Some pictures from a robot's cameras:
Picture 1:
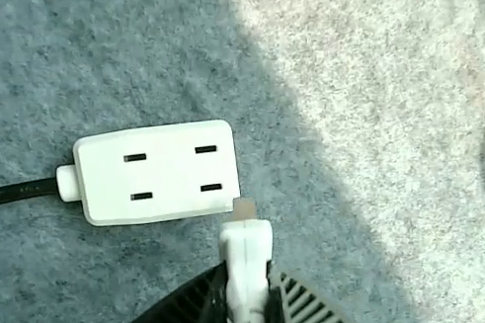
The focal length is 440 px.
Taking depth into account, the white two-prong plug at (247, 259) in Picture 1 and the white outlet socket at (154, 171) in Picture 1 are 43 mm apart.
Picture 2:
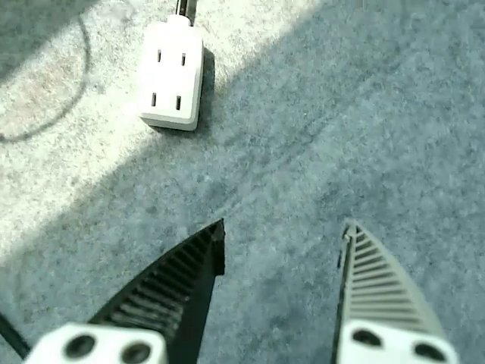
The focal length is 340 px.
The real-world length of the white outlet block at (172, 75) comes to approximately 59 mm.
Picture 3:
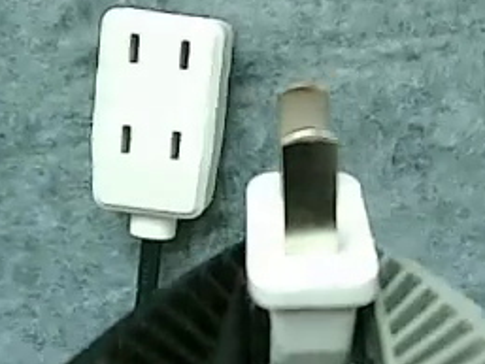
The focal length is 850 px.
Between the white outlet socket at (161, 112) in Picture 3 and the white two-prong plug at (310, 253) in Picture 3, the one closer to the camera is the white two-prong plug.
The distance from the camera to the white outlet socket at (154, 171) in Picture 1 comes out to 140 mm.
